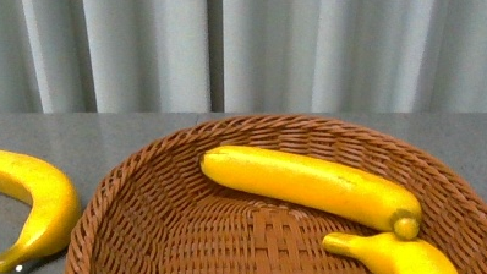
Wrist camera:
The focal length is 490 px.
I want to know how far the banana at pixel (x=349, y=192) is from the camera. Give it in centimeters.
36.4 cm.
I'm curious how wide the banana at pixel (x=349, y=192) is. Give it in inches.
1.5 in.
